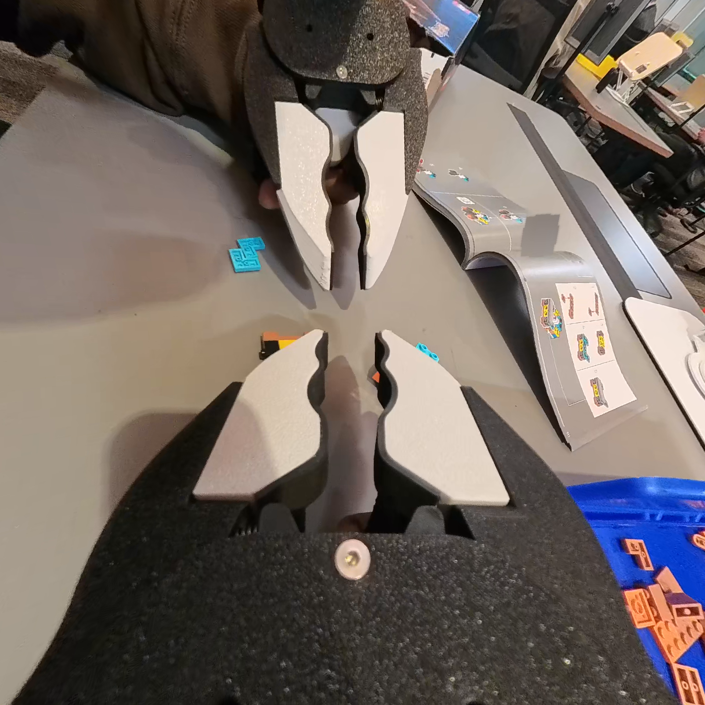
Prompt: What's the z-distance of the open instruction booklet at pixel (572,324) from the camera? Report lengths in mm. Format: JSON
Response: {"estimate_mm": 252}

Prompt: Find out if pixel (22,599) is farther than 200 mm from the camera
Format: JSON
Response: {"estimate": false}

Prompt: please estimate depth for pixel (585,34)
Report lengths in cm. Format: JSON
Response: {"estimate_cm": 142.5}

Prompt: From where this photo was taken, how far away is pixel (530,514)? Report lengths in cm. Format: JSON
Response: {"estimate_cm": 6.1}

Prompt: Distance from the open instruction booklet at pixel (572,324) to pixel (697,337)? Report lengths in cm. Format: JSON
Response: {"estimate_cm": 25.0}

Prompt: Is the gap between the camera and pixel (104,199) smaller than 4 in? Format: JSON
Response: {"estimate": false}

